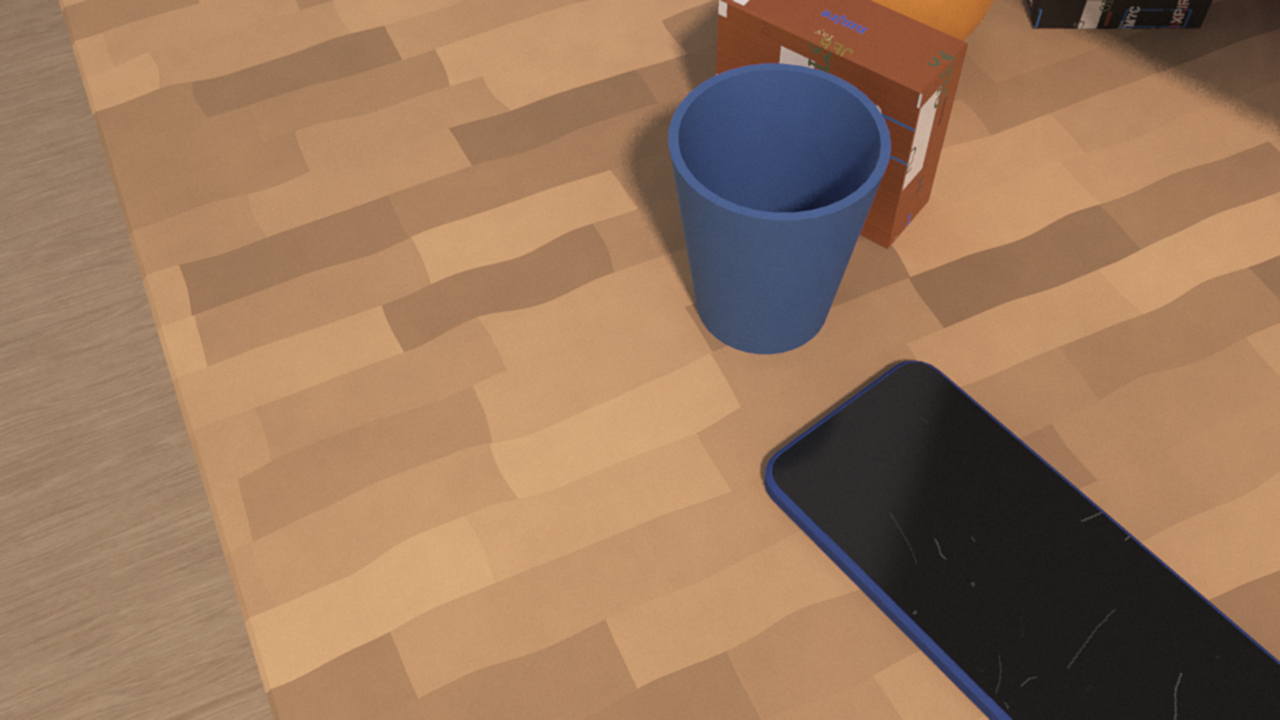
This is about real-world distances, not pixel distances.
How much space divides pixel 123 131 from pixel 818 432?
30.4cm

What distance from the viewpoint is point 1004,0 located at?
535 millimetres

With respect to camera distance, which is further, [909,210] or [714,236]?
[909,210]

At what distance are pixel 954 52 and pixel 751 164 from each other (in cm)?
7.5

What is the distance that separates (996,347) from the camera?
42.8cm

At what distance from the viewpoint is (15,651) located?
134.8 cm

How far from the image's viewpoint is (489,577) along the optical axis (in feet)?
1.247

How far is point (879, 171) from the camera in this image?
0.368 m

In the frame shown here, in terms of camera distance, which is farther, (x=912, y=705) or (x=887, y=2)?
(x=887, y=2)

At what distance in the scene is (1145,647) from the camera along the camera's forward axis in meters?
0.355

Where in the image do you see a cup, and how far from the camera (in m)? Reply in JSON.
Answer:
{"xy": [774, 167], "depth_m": 0.423}

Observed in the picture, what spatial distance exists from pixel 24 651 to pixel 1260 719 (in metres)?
1.328

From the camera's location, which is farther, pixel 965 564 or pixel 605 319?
pixel 605 319

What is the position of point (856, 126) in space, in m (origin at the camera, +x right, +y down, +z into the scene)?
(0.068, -0.074, 0.392)

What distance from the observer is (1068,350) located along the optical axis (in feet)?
1.400

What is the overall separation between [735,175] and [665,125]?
0.081 metres

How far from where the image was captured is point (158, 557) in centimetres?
141.2

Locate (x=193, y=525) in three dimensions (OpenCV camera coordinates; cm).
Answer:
(-51.6, 19.1, 143.5)
